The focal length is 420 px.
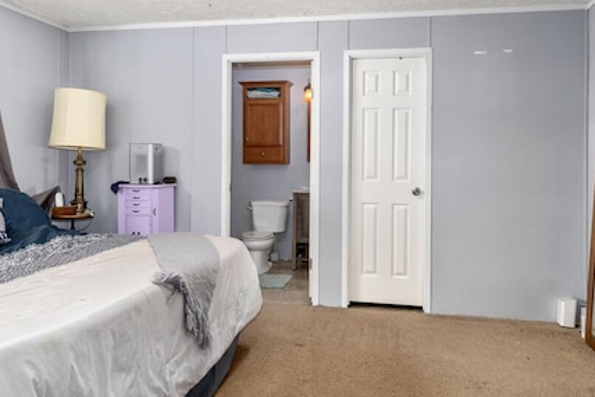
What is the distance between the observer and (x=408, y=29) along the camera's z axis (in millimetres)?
3288

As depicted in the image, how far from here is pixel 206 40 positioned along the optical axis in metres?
3.66

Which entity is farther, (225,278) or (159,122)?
(159,122)

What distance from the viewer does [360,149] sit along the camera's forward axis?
354 centimetres

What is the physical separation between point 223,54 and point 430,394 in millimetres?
2987

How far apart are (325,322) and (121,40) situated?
2988 mm

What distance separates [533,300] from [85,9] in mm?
4164

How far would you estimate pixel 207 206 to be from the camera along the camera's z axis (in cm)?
376

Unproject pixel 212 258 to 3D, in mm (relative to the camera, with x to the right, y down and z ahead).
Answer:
(-413, 293, 2117)

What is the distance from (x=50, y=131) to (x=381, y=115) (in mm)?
2794

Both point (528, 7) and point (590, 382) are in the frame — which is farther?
point (528, 7)

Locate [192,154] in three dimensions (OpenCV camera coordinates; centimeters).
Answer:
(-91, -39, 377)

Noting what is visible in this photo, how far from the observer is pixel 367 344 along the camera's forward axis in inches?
111

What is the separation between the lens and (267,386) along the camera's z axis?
7.55 feet

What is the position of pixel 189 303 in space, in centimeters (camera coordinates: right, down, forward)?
(-44, 44, 182)

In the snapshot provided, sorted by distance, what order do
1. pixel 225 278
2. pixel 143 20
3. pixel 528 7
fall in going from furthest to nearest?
pixel 143 20 > pixel 528 7 > pixel 225 278

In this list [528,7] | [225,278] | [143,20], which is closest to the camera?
[225,278]

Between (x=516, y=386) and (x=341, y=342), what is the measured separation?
1073 mm

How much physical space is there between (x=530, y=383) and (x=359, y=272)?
1587 mm

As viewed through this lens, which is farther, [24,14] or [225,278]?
[24,14]

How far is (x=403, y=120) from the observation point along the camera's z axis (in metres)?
3.45

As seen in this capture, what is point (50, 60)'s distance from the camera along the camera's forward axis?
3753 mm

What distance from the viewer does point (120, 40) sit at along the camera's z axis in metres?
3.81
